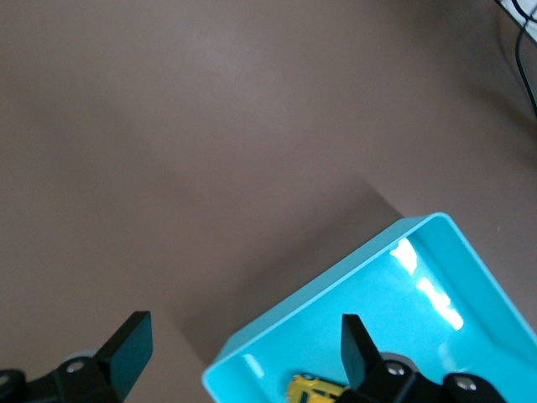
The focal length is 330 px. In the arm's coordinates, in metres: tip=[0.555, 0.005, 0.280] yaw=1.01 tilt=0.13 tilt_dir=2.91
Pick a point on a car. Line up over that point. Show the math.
Car: at (306, 388)
Where the gripper would land: (269, 247)
Error right in the picture ≈ 0.047 m
Error up in the picture ≈ -0.181 m
Picture right, in the arm's axes = (cos(yaw), sin(yaw)) = (cos(1.01), sin(1.01)) = (0.532, 0.847)
Picture up, in the arm's axes = (-sin(yaw), cos(yaw)) = (-0.847, 0.532)
Move = error right × picture right + error up × picture up = 0.047 × (0.532, 0.847) + (-0.181) × (-0.847, 0.532) = (0.178, -0.056) m
Goal = tip + move = (0.555, 0.005) + (0.178, -0.056) = (0.733, -0.051) m
Length of the move = √(0.178² + (-0.056)²) = 0.187 m
Lined up before moving (within 0.02 m)? 0.187 ≥ 0.02, so no
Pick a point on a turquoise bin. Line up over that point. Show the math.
Turquoise bin: at (431, 306)
Where the gripper would land: (269, 247)
Error right in the picture ≈ 0.221 m
Error up in the picture ≈ -0.082 m
Picture right, in the arm's axes = (cos(yaw), sin(yaw)) = (cos(1.01), sin(1.01)) = (0.532, 0.847)
Picture up, in the arm's axes = (-sin(yaw), cos(yaw)) = (-0.847, 0.532)
Move = error right × picture right + error up × picture up = 0.221 × (0.532, 0.847) + (-0.082) × (-0.847, 0.532) = (0.187, 0.144) m
Goal = tip + move = (0.555, 0.005) + (0.187, 0.144) = (0.742, 0.149) m
Length of the move = √(0.187² + 0.144²) = 0.236 m
Lined up before moving (within 0.02 m)? 0.236 ≥ 0.02, so no
